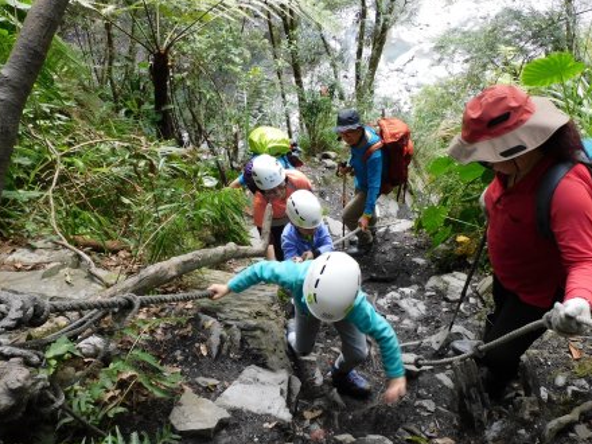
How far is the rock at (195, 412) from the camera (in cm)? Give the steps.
Edges: (173, 405), (218, 429)
Physical size: about 23.8 cm
Apparent size = sqrt((218 - 173)^2 + (429 - 405)^2) = 51 px
Focal length: about 450 px
Distance = focal length * physical size / apparent size = 450 * 23.8 / 51 = 210.0 cm
